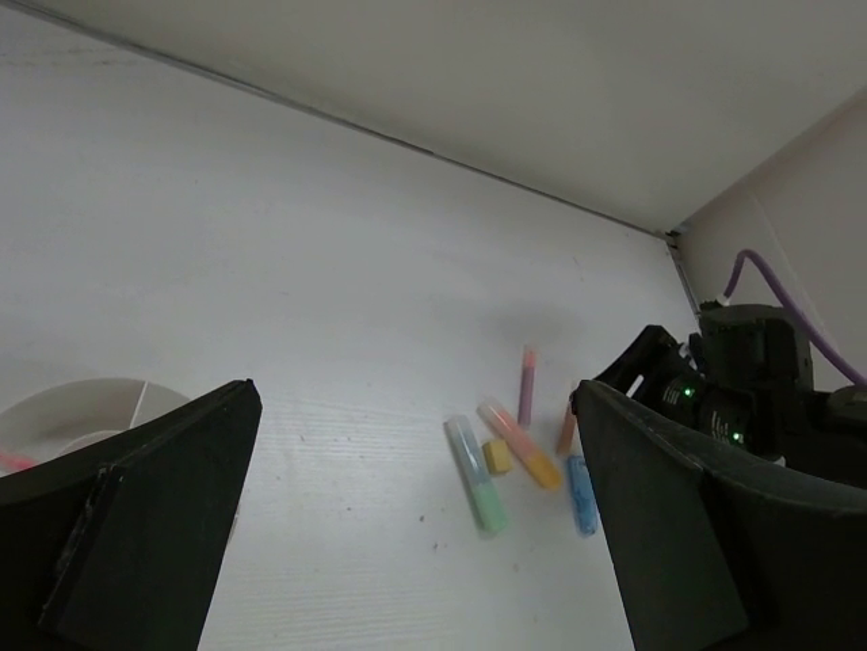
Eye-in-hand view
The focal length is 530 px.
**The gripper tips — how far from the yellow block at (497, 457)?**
The Euclidean distance from the gripper fingertips to the yellow block at (497, 457) is 414 millimeters.

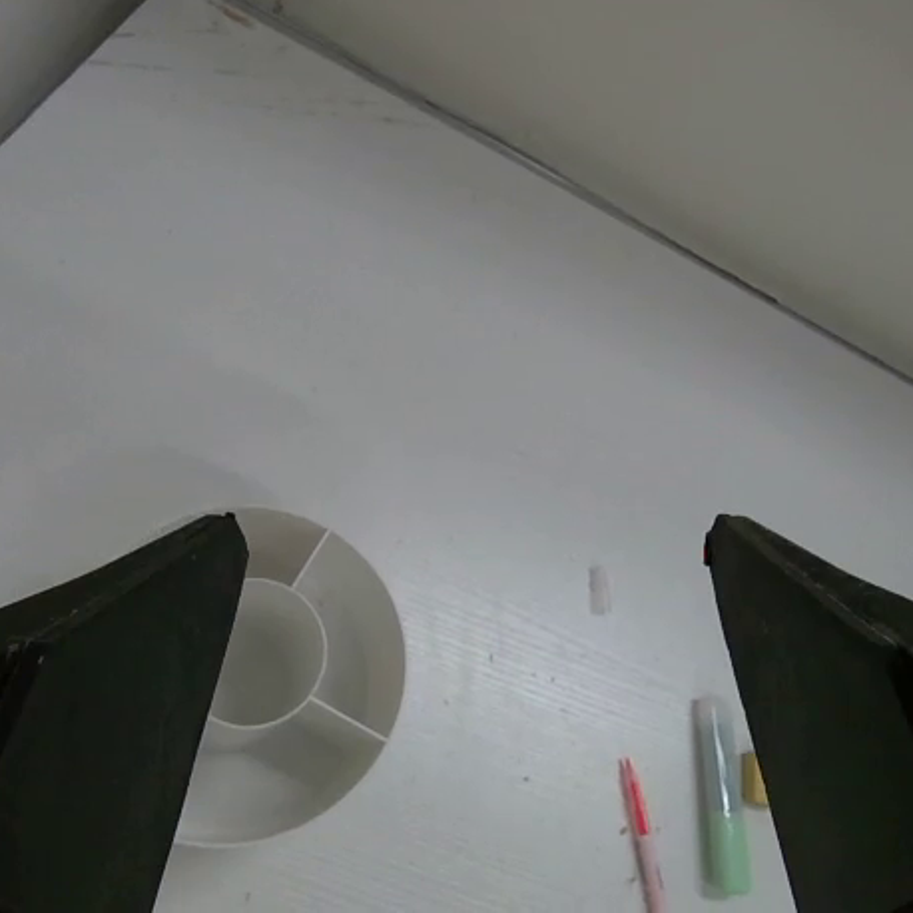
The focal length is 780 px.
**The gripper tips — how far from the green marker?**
The Euclidean distance from the gripper fingertips to the green marker is 432 millimeters.

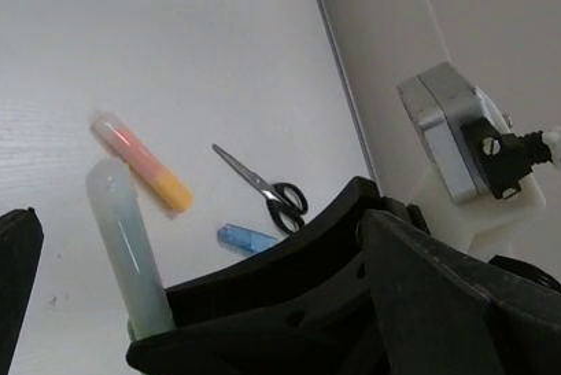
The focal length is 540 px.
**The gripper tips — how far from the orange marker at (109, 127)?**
The Euclidean distance from the gripper fingertips to the orange marker is 351 millimeters.

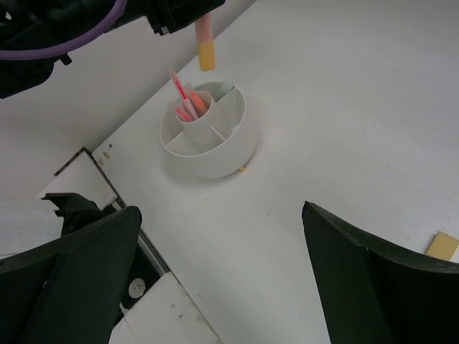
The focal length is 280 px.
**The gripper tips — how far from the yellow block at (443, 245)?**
The Euclidean distance from the gripper fingertips to the yellow block at (443, 245) is 305 millimeters.

